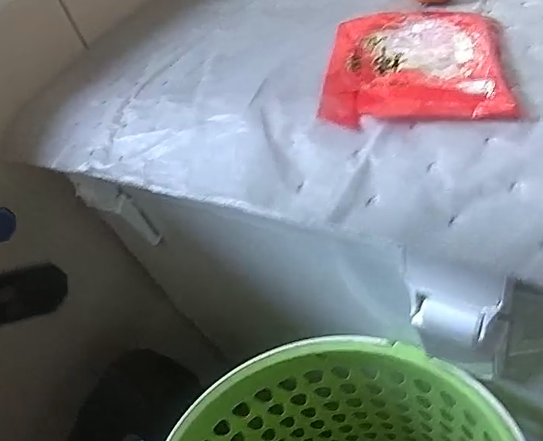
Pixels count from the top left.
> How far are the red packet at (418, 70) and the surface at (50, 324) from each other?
approximately 485 mm
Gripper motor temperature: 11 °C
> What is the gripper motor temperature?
The gripper motor temperature is 11 °C.
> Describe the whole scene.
A silvery-grey, dimpled sheet covers a raised surface, and a red packet with a pale patch rests on it near the top right. Below the edge is a pale panel with plastic latch-like parts, and a bright green basket with many holes stands in front. Dark objects are partly visible at the lower left.
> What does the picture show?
A shiny red packet lies on a silvery-grey covered surface, with a green perforated basket below it.
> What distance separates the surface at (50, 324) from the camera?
approximately 514 mm
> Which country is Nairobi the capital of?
Nairobi is the capital of Kenya.
